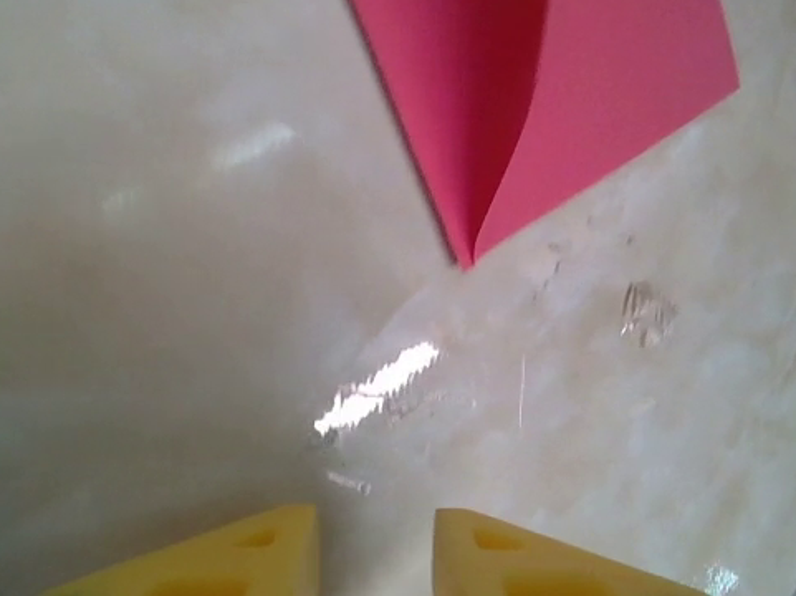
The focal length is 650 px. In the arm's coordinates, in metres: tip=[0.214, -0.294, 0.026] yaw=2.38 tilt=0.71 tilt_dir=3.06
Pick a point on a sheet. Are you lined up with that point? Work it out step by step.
Sheet: at (548, 47)
Going straight down, the gripper lands at: (334, 512)
Offset right in the picture ≈ 0.044 m
Offset up in the picture ≈ 0.081 m
Picture right, in the arm's axes = (cos(yaw), sin(yaw)) = (cos(2.38), sin(2.38)) = (-0.724, 0.690)
Picture up, in the arm's axes = (-sin(yaw), cos(yaw)) = (-0.690, -0.724)
Move = offset right × picture right + offset up × picture up = 0.044 × (-0.724, 0.690) + 0.081 × (-0.690, -0.724) = (-0.088, -0.028) m
Goal = tip + move = (0.214, -0.294) + (-0.088, -0.028) = (0.126, -0.322) m
Distance to move = √((-0.088)² + (-0.028)²) = 0.092 m
Lined up (within 0.02 m)? 0.092 ≥ 0.02, so no
